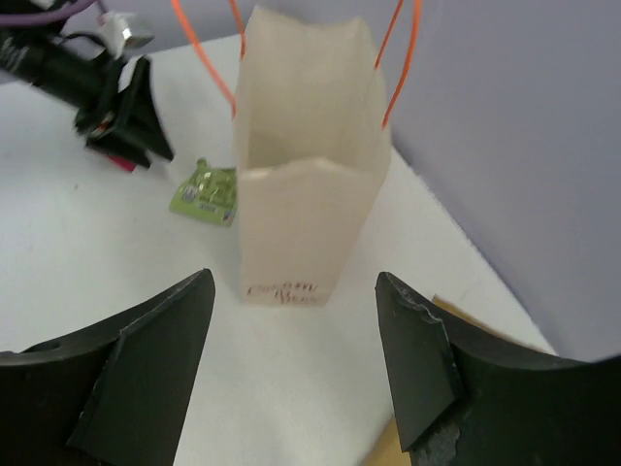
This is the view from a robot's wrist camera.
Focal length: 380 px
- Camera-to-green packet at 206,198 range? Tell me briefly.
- 55.8 cm, roughly.
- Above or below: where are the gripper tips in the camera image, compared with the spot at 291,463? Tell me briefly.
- The gripper tips appear above the spot at 291,463 in the camera image.
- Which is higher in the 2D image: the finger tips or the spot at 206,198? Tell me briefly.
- In the 2D image, the spot at 206,198 appears higher than the finger tips.
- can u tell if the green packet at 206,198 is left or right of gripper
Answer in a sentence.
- I'm going with left.
